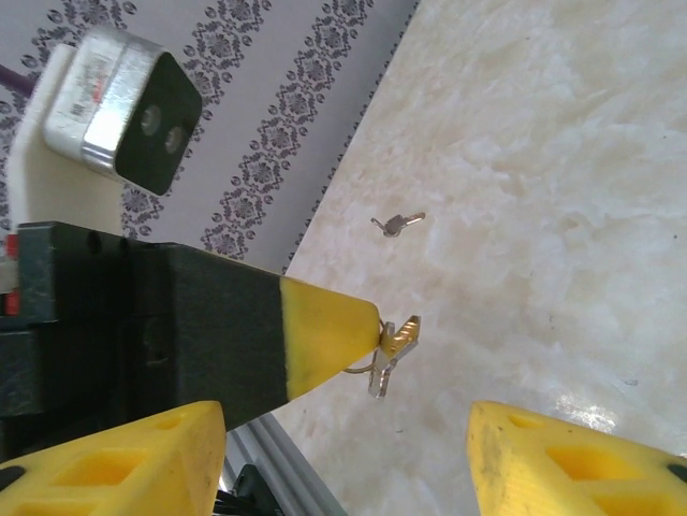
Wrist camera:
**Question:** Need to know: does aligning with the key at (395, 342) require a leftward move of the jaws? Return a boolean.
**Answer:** false

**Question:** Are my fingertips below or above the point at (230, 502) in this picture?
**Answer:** above

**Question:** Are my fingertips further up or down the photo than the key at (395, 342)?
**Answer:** down

